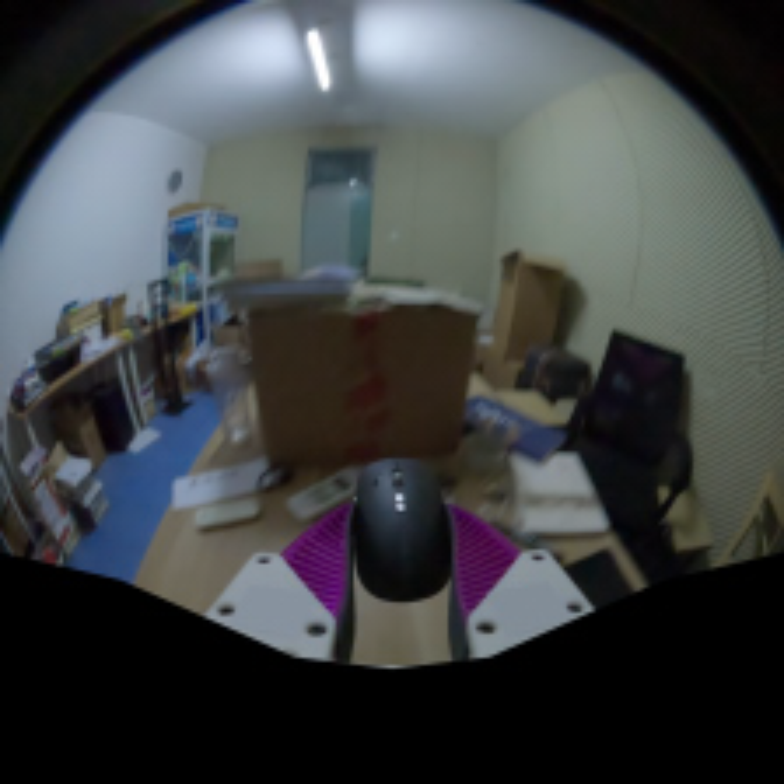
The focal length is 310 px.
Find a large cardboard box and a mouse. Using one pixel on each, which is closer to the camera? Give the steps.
Large cardboard box: pixel (334, 386), depth ≈ 52.2 cm
Mouse: pixel (400, 530), depth ≈ 12.4 cm
Depths: 12.4 < 52.2
Closer: mouse
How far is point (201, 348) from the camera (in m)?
2.733
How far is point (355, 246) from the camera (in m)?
3.444
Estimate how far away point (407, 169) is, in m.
3.067
